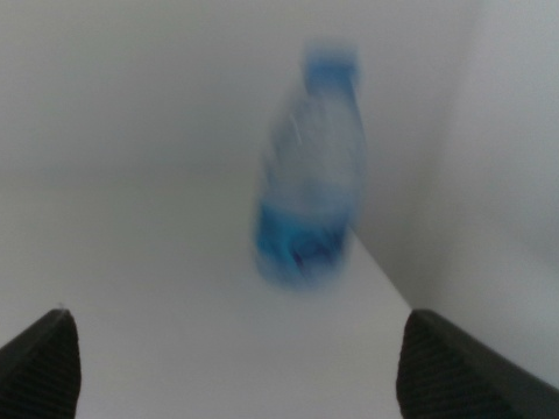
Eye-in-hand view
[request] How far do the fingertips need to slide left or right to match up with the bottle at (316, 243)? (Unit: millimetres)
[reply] 64 mm right.
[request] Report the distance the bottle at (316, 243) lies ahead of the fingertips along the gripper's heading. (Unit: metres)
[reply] 0.226 m.
